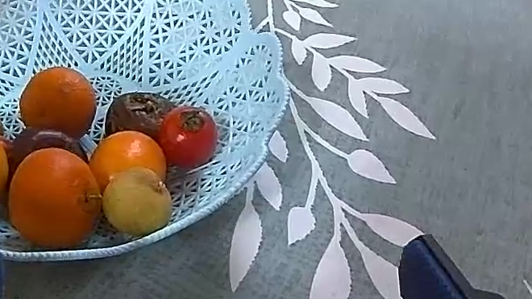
Of the light blue lattice basket at (131,26) and the red tomato at (189,134), the one nearer the lens is the red tomato.
The physical width of the red tomato at (189,134) comes out to 27 millimetres.
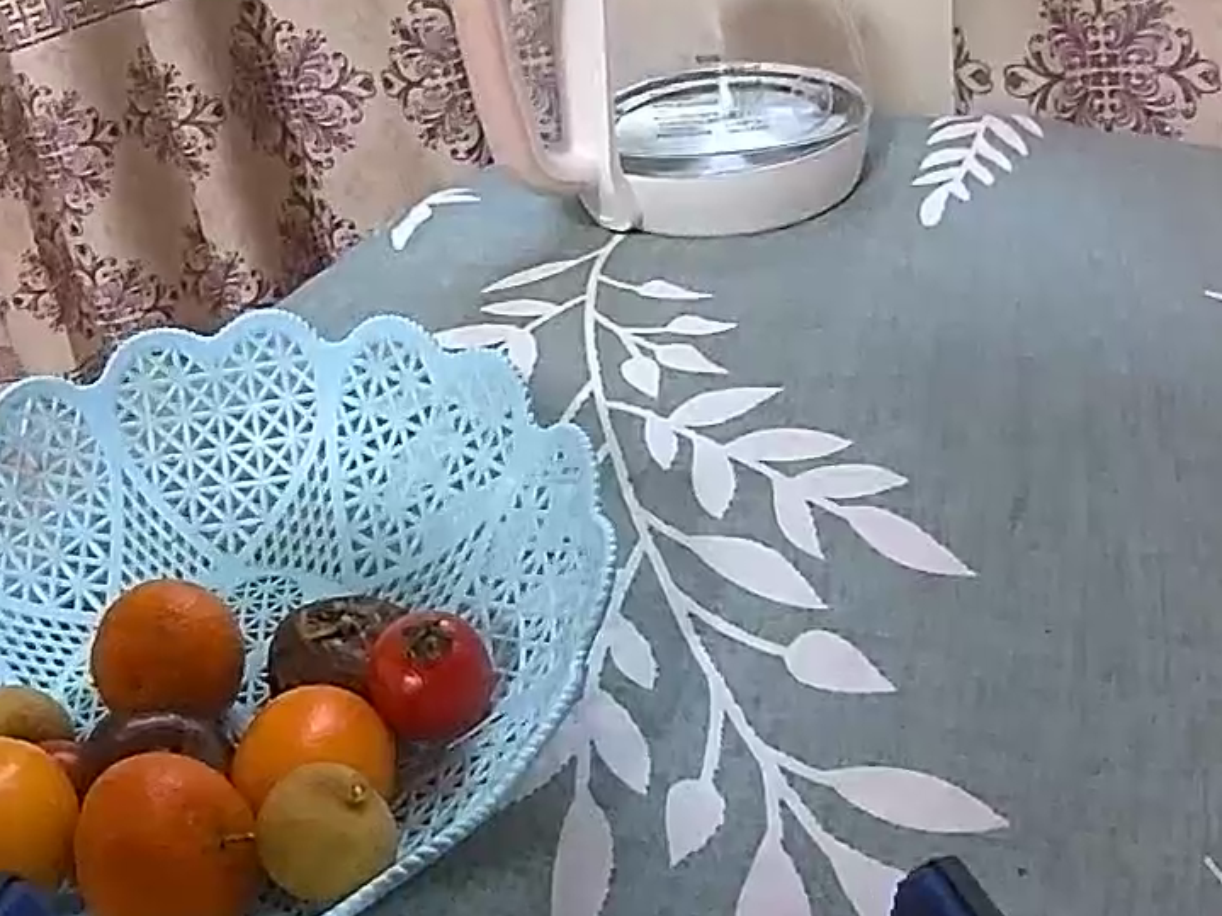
Of the red tomato at (429,661) and the kettle at (712,102), the one nearer the lens is the red tomato.
